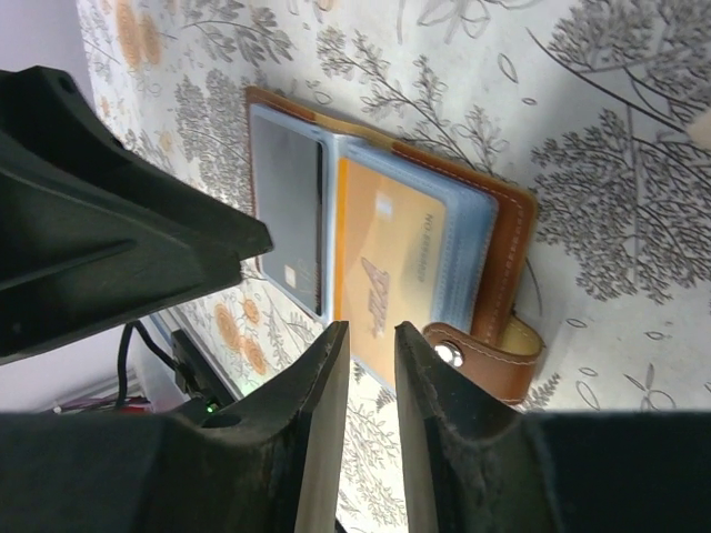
(1) Is the gap between the gripper fingertips and the card holder seen at <494, 352> larger than 0.022m, measured in a straight line? Reply YES or NO.
Solution: YES
(2) When the orange-gold card is moved to the card holder seen at <494, 352>, is the motion up or down in the image?
Solution: down
